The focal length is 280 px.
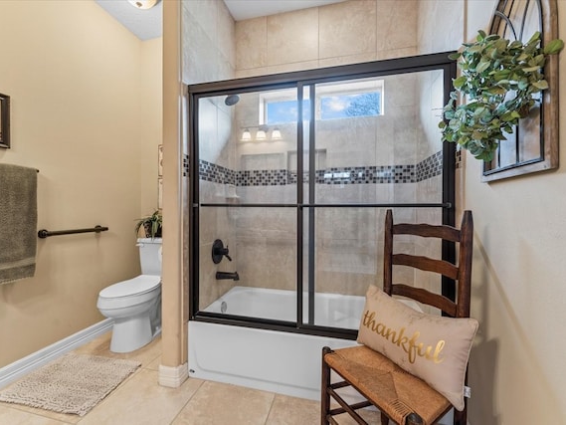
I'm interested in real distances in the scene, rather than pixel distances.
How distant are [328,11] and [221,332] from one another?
8.92 ft

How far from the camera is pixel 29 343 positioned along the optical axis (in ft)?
6.10

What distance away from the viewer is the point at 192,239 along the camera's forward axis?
1865 mm

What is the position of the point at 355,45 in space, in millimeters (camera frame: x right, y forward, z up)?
(617, 2385, 1426)

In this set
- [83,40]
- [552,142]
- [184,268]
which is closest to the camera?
[552,142]

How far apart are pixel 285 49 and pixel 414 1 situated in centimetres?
108

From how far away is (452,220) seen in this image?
151 centimetres

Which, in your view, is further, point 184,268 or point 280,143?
point 280,143

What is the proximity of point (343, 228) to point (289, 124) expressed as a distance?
37.7 inches

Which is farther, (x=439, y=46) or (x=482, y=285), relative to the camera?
(x=439, y=46)

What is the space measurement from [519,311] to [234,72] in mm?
2653

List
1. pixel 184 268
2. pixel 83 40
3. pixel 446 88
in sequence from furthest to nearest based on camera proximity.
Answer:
pixel 83 40
pixel 184 268
pixel 446 88

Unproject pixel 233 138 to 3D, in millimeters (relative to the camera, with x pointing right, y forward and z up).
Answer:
(-434, 2399, 638)

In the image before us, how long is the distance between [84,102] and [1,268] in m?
1.39

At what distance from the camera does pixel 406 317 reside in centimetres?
116

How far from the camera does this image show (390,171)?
2.22 m

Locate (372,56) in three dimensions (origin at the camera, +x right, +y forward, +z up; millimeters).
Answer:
(752, 2359, 1316)

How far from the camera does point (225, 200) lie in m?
2.28

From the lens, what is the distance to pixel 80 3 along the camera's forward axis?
2175 millimetres

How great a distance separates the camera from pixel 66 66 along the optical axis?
2.10 metres

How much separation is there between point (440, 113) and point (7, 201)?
2687 millimetres

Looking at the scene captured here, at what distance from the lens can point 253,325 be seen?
1.74 m

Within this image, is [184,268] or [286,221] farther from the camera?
[286,221]
